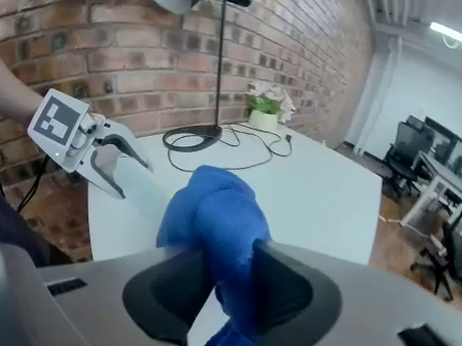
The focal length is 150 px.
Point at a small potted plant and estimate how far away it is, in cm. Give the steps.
Pixel: (271, 106)
Endpoints: (247, 102), (291, 113)
Size in pixels = sqrt((291 - 247)^2 + (113 - 102)^2) = 45 px
Real size: about 19.4 cm
Depth = focal length * real size / size in pixels = 150 * 19.4 / 45 = 64.7 cm
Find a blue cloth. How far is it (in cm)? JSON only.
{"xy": [213, 216], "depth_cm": 9.4}
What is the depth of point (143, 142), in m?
0.42
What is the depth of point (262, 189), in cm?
33.3
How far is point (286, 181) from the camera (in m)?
0.37
